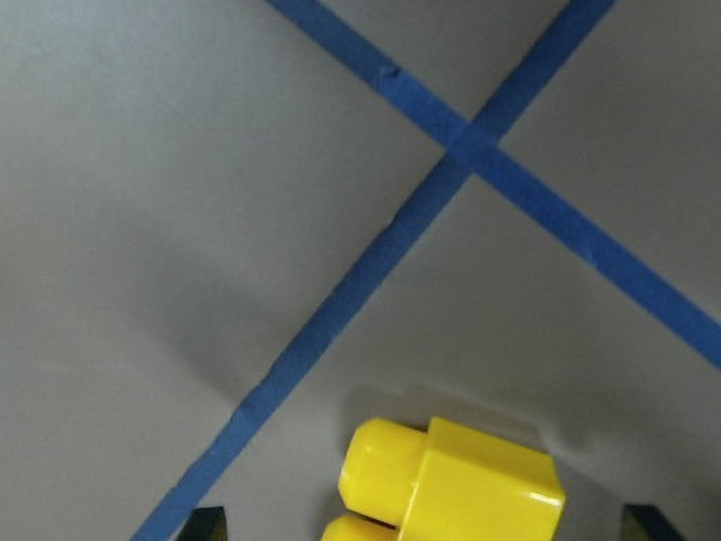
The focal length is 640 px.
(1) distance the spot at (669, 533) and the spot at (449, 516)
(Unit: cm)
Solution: 5.3
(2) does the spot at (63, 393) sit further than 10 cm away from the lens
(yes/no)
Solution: yes
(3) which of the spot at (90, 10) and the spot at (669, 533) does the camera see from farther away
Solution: spot at (90, 10)
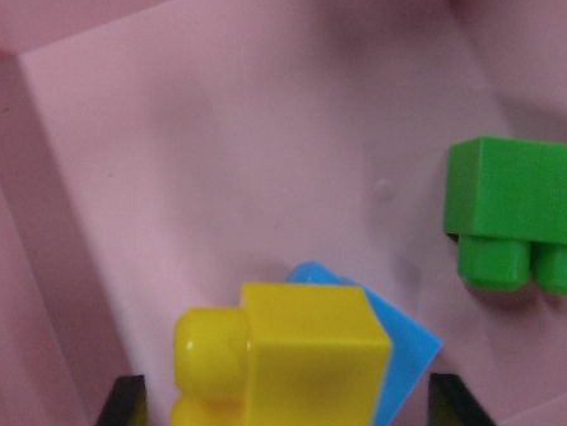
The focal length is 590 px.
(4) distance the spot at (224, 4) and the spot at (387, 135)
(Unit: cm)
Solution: 9.2
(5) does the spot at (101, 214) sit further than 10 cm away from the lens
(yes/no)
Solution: yes
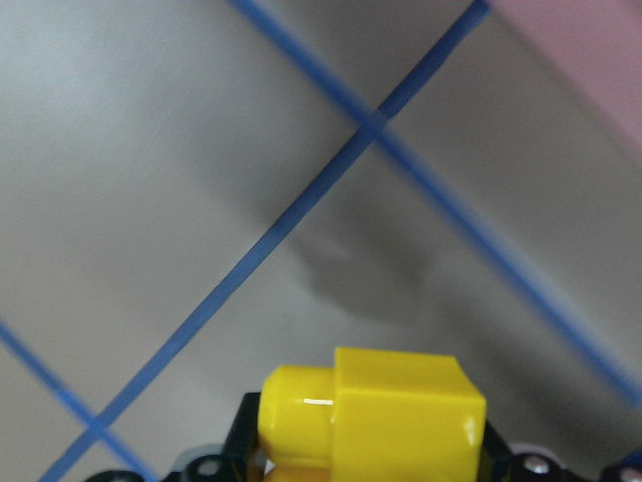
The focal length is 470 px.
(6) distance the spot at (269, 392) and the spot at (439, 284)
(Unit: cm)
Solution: 15.8
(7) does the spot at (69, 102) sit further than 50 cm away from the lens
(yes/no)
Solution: no
